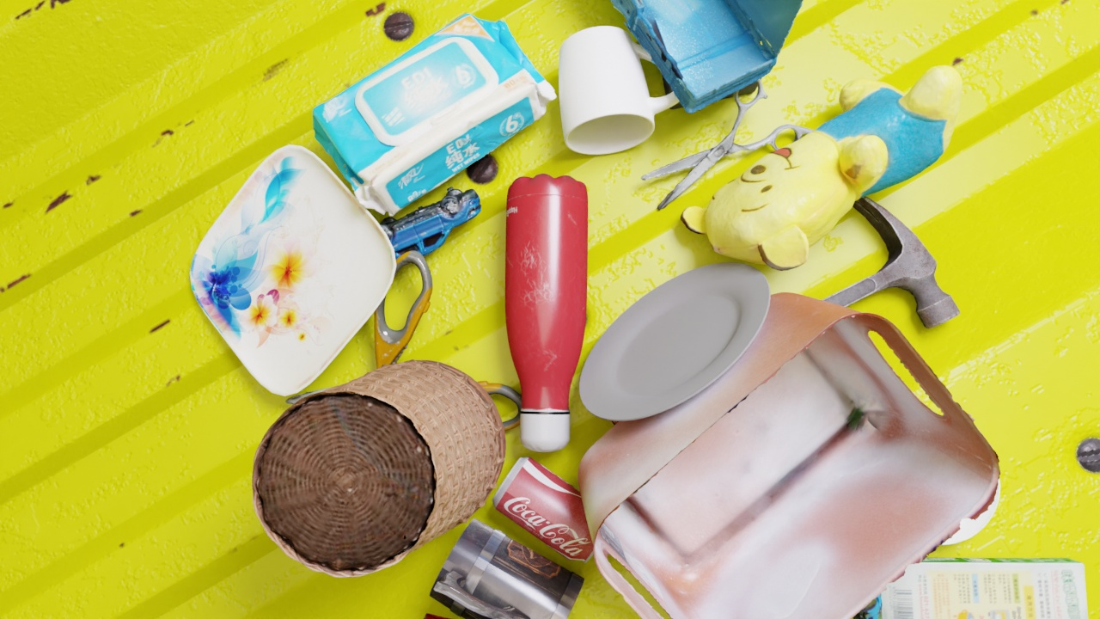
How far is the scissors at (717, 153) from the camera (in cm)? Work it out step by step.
Edge pixels: (657, 209), (811, 130)
Real size across the line of sight: about 15.9 cm
Size in pixels = sqrt((811 - 657)^2 + (209 - 130)^2) = 173 px
Focal length: about 790 px
Distance = focal length * real size / size in pixels = 790 * 15.9 / 173 = 72.6 cm
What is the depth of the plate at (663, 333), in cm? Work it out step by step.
Edge pixels: (585, 407), (763, 274)
Real size across the line of sight: about 18.2 cm
Size in pixels = sqrt((763 - 585)^2 + (407 - 274)^2) = 222 px
Distance = focal length * real size / size in pixels = 790 * 18.2 / 222 = 64.8 cm
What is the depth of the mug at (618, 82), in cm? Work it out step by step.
Edge pixels: (608, 25), (608, 154)
Real size across the line of sight: about 11.5 cm
Size in pixels = 154 - 25 = 129 px
Distance = focal length * real size / size in pixels = 790 * 11.5 / 129 = 70.4 cm
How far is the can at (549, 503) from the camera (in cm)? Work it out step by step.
Edge pixels: (500, 485), (592, 550)
Real size across the line of sight: about 9.9 cm
Size in pixels = sqrt((592 - 500)^2 + (550 - 485)^2) = 113 px
Distance = focal length * real size / size in pixels = 790 * 9.9 / 113 = 69.2 cm
